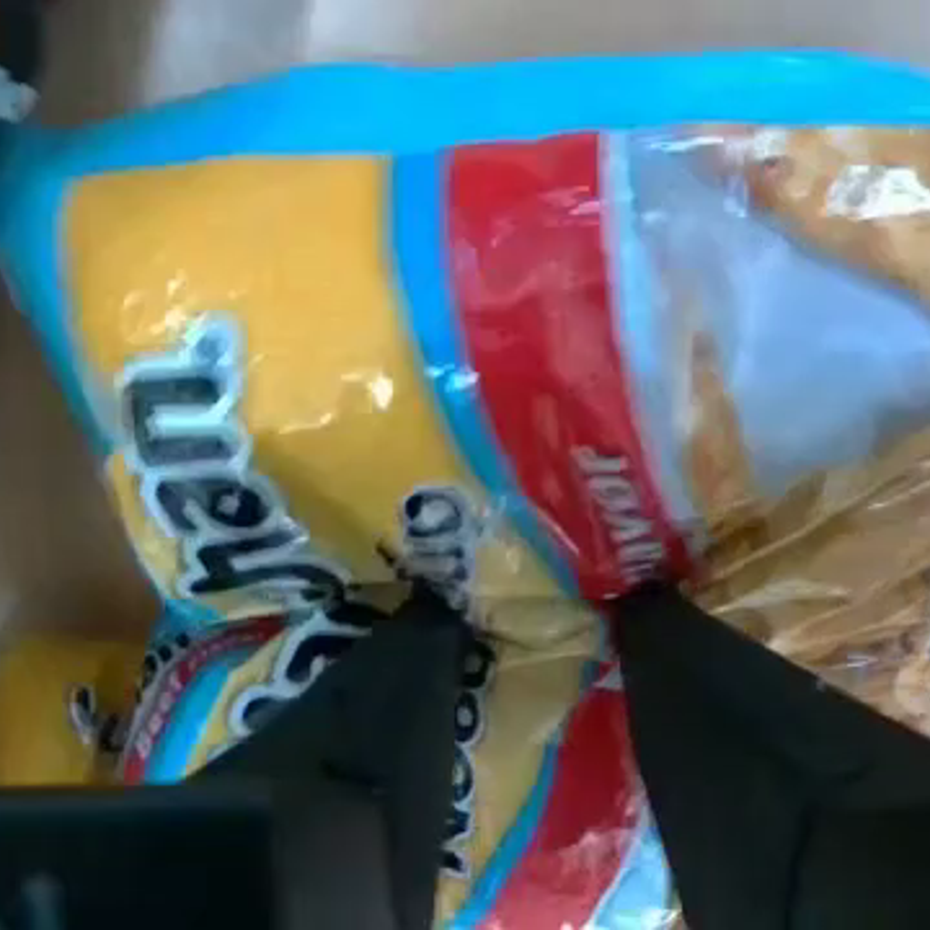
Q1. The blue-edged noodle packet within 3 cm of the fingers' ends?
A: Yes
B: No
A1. B

